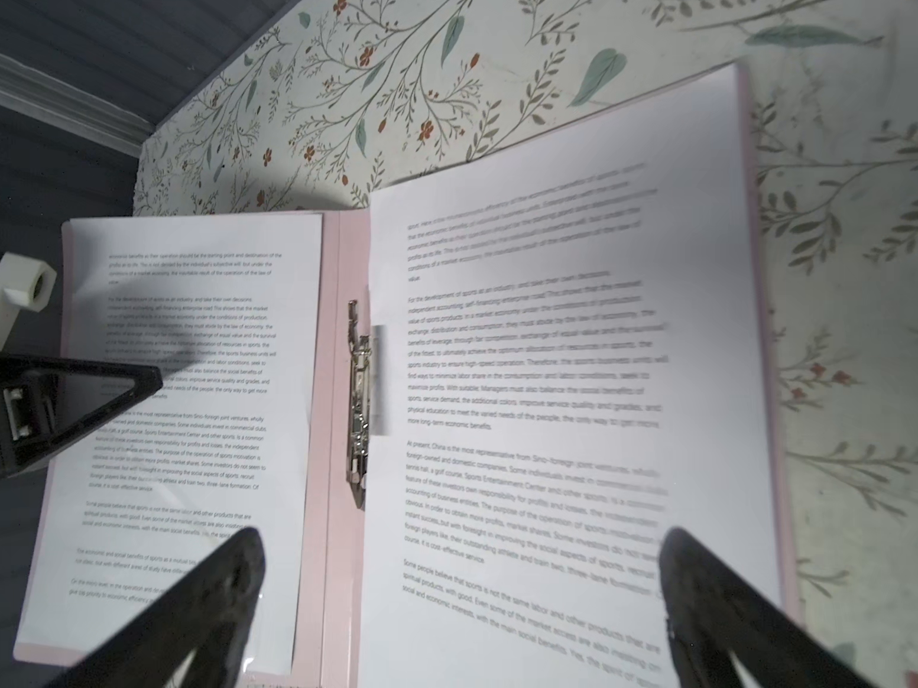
1. Say whether the silver metal clip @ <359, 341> is left of the gripper. Format: JSON
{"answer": true}
2. Say whether the pale pink folder @ <327, 622> is left of the gripper. Format: JSON
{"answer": true}
3. The silver metal clip — how far ahead of the fingertips along the approach axis in inches? Format: JSON
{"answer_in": 7.3}
4. What is the forward (approach-axis) distance from the jaw tips to the pale pink folder @ <327, 622> in inches? Format: JSON
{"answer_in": 3.6}
